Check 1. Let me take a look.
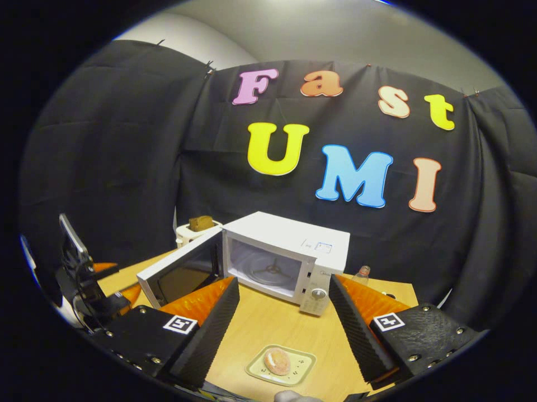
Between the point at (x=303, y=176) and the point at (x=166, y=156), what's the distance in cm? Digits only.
85.6
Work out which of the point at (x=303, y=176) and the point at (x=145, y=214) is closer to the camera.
point at (x=303, y=176)
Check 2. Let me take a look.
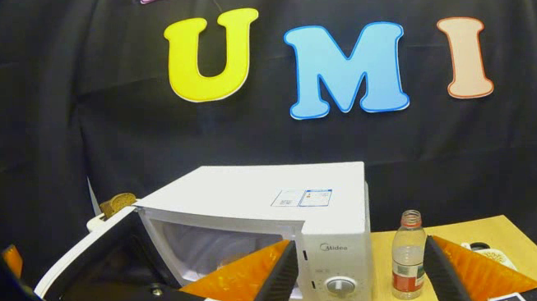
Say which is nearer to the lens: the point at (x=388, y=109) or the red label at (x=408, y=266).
red label at (x=408, y=266)
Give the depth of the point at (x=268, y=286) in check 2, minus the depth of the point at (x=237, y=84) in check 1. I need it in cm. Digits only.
-80.2
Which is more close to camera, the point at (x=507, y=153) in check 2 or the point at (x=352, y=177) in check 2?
point at (x=352, y=177) in check 2
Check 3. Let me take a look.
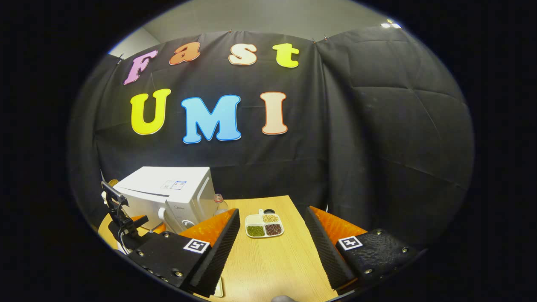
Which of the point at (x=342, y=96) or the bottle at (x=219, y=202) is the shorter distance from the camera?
bottle at (x=219, y=202)
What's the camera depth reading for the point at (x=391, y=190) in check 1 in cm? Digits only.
69.8
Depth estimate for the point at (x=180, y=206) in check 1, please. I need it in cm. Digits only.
105.1
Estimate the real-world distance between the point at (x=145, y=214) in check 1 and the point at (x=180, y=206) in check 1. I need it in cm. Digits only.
26.9
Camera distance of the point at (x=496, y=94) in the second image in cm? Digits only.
55.0
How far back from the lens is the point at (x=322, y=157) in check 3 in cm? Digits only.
87.5
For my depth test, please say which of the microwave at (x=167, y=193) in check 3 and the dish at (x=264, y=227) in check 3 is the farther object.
dish
